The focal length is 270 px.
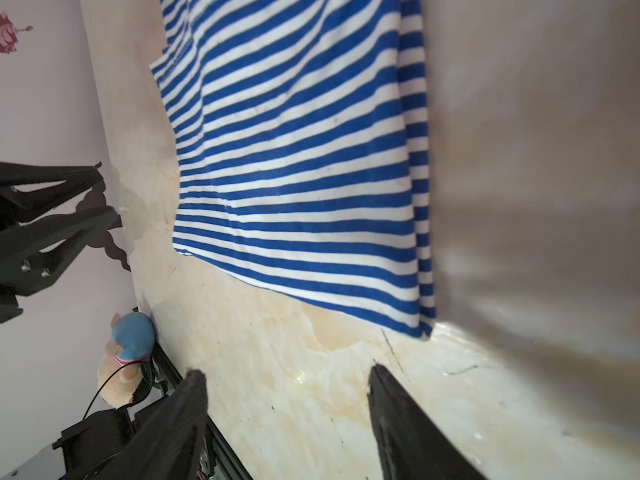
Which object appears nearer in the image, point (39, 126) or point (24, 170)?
point (24, 170)

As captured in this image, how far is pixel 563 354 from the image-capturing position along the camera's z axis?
93mm

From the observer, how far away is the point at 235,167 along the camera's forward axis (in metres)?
0.161

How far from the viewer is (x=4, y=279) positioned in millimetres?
156

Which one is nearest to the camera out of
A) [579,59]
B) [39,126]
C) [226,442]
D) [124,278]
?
[579,59]

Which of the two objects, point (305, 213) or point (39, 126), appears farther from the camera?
point (39, 126)

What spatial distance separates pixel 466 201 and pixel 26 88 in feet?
2.332

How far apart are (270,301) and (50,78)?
2.050ft

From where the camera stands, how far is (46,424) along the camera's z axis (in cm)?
52.0

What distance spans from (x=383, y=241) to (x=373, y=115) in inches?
1.77

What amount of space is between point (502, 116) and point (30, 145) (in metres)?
0.703

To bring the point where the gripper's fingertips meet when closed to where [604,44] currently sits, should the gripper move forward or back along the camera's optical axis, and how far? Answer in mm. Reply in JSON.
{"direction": "back", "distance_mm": 23}

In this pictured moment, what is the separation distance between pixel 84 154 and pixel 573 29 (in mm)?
706

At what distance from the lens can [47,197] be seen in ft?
0.638

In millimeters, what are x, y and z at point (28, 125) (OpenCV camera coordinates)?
(-542, -200, 427)

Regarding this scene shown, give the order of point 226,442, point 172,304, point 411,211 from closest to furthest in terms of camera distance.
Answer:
point 411,211
point 226,442
point 172,304

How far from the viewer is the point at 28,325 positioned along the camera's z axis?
471mm

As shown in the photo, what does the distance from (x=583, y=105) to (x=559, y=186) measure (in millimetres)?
20

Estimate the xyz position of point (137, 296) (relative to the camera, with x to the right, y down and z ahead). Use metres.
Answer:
(-0.398, 0.114, 0.544)

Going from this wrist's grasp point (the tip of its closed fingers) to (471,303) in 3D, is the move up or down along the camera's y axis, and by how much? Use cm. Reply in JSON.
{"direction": "up", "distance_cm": 2.5}

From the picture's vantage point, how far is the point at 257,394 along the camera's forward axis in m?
0.241

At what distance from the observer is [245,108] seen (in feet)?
0.465

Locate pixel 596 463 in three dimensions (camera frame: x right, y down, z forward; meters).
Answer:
(0.082, 0.062, 0.095)

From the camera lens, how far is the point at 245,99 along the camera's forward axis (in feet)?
0.459

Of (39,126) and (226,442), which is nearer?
(226,442)

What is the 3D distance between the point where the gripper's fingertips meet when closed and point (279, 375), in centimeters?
12.6

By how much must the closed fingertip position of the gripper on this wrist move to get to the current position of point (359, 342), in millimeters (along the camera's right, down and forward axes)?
(33, 4, 52)
